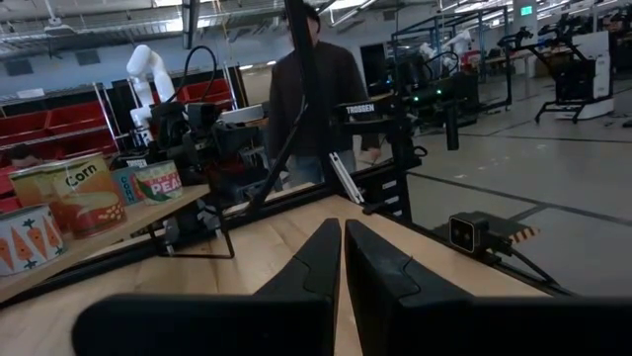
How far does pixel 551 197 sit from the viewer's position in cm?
234.9

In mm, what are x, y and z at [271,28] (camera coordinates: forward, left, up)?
(4809, 712, 2309)

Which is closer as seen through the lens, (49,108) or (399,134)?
(399,134)

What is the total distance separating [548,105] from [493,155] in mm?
1378

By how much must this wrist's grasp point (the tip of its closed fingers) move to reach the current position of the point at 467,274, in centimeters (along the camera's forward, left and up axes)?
(30.6, -18.5, -10.3)

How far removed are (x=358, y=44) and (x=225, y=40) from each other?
197.7 centimetres

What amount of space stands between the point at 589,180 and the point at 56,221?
3.213m

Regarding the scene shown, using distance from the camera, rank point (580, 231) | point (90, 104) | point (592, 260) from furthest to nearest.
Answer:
point (90, 104) > point (580, 231) > point (592, 260)

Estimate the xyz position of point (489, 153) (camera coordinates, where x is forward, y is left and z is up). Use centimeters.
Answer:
(364.9, -196.4, 31.4)

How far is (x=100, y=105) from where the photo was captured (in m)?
4.171

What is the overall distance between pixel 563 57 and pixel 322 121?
164.40 inches

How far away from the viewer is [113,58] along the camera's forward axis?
4405 millimetres

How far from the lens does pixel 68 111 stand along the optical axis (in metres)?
4.020

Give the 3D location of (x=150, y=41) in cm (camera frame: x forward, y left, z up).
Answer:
(450.8, 238.6, 199.2)

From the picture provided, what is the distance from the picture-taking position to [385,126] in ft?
2.743

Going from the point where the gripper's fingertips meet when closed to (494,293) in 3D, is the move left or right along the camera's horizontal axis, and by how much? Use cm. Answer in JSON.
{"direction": "right", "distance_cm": 19.7}

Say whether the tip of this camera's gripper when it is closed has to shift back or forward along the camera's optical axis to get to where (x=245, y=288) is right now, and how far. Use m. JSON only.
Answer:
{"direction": "forward", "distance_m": 0.387}

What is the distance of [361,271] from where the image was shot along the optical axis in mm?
82

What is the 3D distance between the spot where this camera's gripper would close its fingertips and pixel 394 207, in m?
0.826

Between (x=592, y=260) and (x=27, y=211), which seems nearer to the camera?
(x=27, y=211)

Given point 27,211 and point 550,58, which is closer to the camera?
point 27,211

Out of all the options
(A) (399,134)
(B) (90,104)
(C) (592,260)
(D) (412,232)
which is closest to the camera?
(D) (412,232)

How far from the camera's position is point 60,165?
0.395 metres

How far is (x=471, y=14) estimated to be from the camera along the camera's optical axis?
443.5cm

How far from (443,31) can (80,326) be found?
17.517ft

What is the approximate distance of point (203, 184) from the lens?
0.604 meters

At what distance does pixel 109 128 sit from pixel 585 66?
5.668 meters
